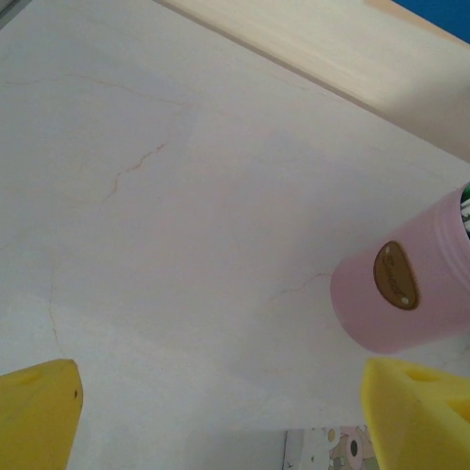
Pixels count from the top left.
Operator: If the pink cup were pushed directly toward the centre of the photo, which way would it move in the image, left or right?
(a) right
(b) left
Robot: (b)
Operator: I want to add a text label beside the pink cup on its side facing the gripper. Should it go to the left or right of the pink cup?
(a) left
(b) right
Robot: (a)
